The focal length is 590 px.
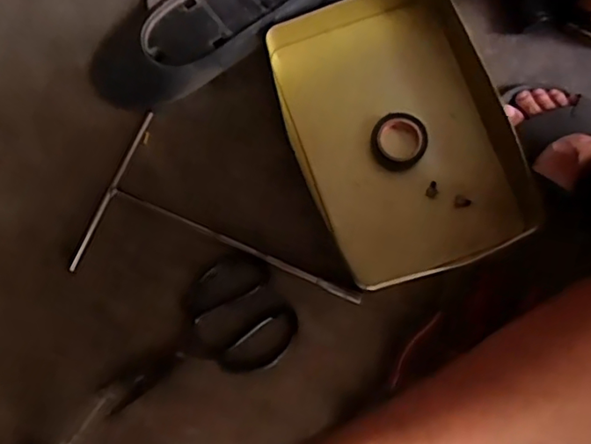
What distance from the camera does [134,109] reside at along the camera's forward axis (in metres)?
0.678

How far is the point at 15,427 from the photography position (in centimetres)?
64.6

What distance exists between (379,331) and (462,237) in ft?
0.457

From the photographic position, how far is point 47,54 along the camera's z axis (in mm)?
717

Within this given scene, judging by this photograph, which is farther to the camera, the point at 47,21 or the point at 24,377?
the point at 47,21

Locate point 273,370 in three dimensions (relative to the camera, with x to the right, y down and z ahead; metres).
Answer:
(-0.023, 0.156, 0.625)

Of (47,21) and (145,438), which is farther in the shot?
(47,21)

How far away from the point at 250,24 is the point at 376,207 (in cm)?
24.9

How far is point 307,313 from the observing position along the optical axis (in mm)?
630

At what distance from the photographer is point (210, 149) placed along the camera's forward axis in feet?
2.228

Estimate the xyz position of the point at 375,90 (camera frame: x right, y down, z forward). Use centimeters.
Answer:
(9.2, -15.1, 66.6)

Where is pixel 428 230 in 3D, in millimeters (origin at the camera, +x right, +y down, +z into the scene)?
(150, 10, 654)

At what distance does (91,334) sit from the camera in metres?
0.651

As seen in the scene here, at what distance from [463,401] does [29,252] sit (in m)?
0.522

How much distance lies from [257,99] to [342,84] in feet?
0.330

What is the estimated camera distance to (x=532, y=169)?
0.611 m

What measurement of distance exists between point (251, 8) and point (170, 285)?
0.325 meters

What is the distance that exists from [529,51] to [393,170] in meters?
0.218

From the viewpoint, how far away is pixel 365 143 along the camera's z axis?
26.37 inches

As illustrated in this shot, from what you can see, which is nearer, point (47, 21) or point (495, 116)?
point (495, 116)

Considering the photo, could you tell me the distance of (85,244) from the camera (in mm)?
662
